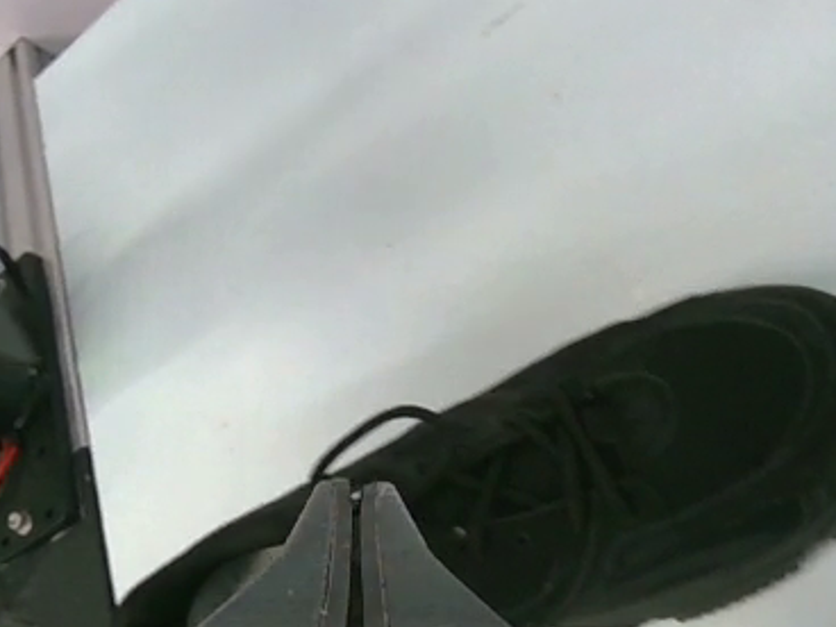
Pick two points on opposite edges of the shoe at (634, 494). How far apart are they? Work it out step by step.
Physical span: about 9.9 cm
Edges: (577, 344), (681, 618)
Span in the image = sqrt((681 - 577)^2 + (618 - 344)^2) = 293 px
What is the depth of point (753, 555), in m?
0.273
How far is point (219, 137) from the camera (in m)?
0.528
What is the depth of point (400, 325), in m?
0.416
